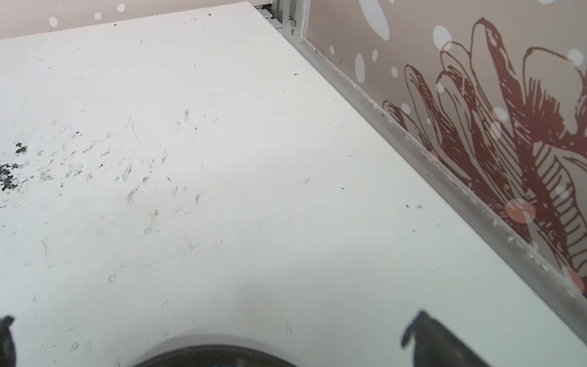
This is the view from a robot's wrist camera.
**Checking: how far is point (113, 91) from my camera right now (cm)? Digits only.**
32.7

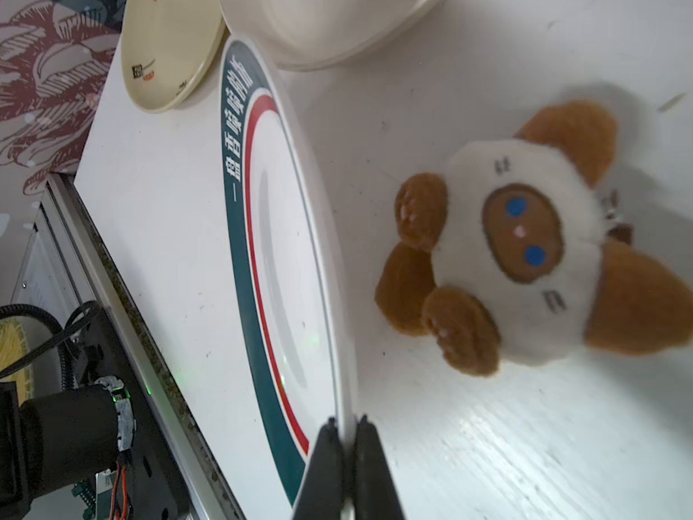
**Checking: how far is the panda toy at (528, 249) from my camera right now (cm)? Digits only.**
11.8

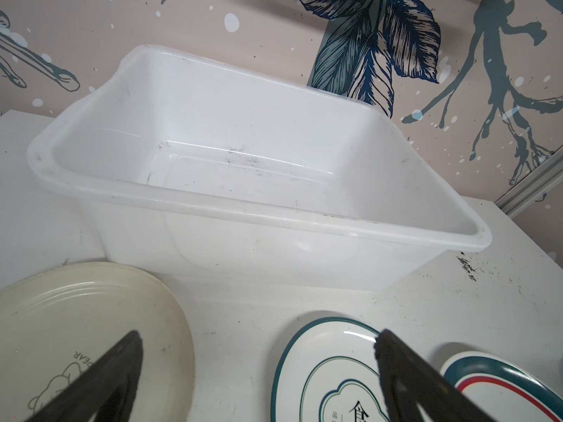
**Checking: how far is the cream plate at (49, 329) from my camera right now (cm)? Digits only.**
19.5

